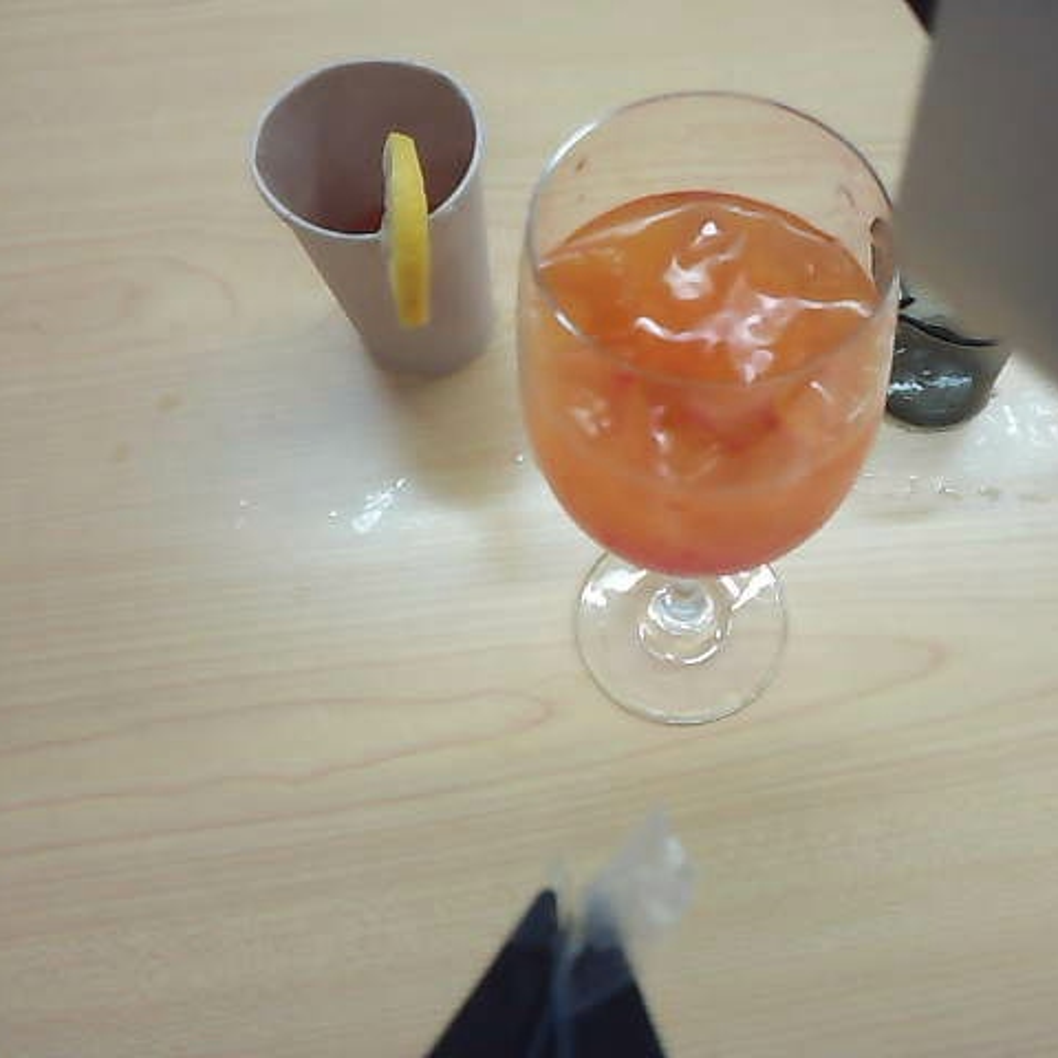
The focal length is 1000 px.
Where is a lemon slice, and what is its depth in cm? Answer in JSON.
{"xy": [408, 219], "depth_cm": 27.6}
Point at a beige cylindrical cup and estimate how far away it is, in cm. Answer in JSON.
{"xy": [316, 159], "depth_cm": 34.5}
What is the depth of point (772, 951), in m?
0.307
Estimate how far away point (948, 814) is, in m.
0.324
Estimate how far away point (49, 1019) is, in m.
0.297
